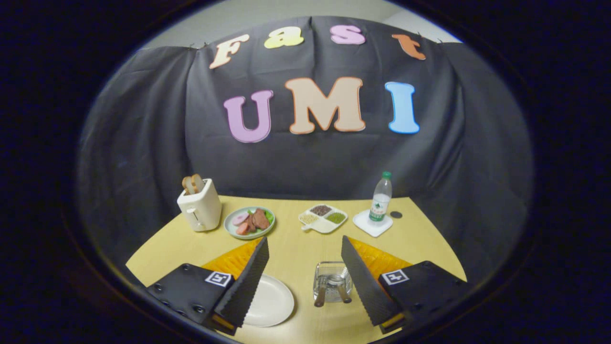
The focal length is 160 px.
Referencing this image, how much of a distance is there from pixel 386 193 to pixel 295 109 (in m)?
0.59

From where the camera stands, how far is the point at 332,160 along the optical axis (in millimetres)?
751

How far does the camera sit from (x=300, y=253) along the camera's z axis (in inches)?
16.92

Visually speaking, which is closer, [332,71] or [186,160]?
[332,71]

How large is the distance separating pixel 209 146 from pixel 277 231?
72.7 cm

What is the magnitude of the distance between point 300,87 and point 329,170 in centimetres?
50.3

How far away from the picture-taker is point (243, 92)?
68.6 cm

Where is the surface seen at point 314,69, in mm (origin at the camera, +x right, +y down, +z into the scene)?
(27, -626, 600)

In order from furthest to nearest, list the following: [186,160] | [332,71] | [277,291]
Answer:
[186,160], [332,71], [277,291]

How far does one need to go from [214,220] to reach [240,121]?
1.937 ft

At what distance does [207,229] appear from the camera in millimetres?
503

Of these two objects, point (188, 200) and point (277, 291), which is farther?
point (188, 200)

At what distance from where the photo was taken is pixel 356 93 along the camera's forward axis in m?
0.61

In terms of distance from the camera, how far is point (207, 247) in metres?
0.42

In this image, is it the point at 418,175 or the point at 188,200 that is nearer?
the point at 188,200

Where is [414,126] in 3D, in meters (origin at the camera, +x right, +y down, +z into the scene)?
(0.506, -0.281, 0.587)

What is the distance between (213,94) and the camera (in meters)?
0.70

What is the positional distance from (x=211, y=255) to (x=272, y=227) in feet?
0.88

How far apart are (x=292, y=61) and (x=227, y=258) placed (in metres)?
0.93

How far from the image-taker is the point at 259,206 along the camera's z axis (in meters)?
0.73

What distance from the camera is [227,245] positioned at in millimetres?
448

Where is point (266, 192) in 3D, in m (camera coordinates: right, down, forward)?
(-0.246, 0.094, 0.874)

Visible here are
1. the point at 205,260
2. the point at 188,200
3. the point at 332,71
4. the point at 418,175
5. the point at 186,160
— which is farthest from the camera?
the point at 186,160
